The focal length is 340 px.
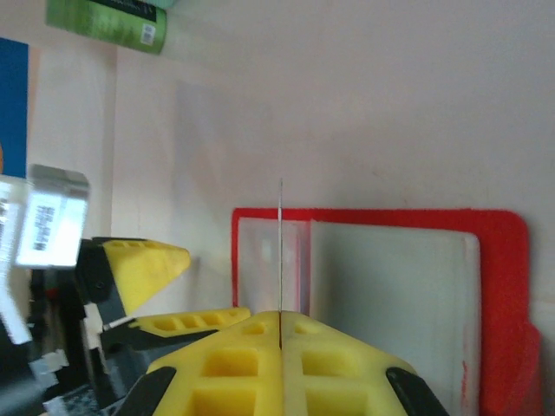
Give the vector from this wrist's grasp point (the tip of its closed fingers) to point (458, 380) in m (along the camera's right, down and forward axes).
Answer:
(0.055, 0.020, 0.010)

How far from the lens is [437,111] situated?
11.2 centimetres

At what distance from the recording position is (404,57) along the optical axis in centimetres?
12.3

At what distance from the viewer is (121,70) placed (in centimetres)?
56.0

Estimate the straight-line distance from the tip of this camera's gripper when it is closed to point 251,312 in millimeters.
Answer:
118

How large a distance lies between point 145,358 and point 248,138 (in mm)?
135

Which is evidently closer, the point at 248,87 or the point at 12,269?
the point at 12,269

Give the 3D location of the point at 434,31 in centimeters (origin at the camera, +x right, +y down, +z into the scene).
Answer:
(5.3, -5.9, 11.3)

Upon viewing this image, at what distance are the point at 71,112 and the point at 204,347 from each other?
661 mm

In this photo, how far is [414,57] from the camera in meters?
0.120

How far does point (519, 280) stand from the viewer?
90mm

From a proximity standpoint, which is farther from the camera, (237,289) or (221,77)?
(221,77)

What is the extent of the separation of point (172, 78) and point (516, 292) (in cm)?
34.0

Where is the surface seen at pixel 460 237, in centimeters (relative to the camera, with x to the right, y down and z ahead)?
(5.7, 0.9, 10.4)

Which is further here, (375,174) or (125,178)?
(125,178)

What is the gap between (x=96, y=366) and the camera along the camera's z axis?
0.160m

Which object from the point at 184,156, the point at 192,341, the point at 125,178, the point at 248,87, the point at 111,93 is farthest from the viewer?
the point at 111,93

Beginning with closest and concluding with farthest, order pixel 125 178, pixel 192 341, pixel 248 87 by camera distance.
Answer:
pixel 192 341 < pixel 248 87 < pixel 125 178

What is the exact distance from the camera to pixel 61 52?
0.584 metres

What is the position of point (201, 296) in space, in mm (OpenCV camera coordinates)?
(-58, 70, 268)

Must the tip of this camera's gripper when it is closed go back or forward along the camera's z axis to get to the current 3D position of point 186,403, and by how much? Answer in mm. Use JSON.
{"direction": "back", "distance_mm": 39}

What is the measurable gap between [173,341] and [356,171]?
0.346ft

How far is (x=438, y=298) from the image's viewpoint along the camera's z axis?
11.0 cm

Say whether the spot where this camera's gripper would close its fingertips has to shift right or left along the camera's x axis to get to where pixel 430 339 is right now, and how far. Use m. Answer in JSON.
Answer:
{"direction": "right", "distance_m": 0.050}

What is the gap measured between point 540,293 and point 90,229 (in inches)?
26.74

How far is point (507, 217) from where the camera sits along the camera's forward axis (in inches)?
3.65
